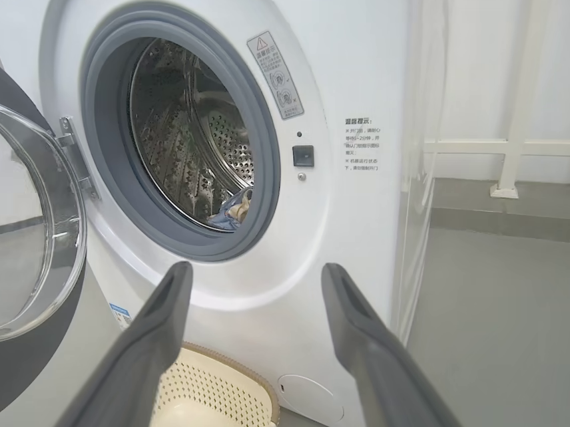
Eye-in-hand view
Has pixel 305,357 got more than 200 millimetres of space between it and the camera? yes
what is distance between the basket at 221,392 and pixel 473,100 approx. 984 millimetres
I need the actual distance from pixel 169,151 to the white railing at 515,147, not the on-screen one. approx. 872 millimetres
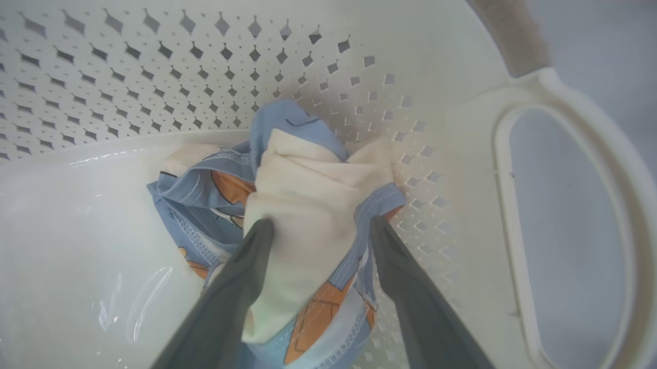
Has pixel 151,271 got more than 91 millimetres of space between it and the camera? yes
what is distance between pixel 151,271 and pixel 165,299 approx. 26 millimetres
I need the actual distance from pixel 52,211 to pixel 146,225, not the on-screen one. approx. 62 millimetres
